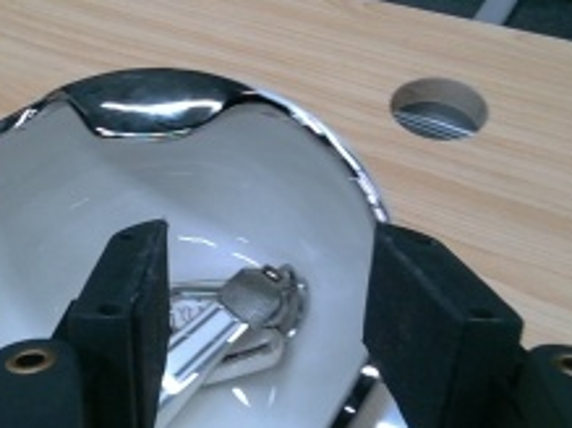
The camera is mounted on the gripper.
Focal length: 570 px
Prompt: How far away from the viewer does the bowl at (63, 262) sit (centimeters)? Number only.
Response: 19.3

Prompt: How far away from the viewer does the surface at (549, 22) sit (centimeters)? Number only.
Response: 152.5

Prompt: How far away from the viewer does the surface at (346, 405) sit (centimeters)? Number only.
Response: 11.8

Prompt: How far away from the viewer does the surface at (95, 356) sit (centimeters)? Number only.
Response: 7.2

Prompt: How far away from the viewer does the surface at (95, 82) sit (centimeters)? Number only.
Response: 14.2

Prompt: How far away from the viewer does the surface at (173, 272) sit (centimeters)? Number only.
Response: 19.5

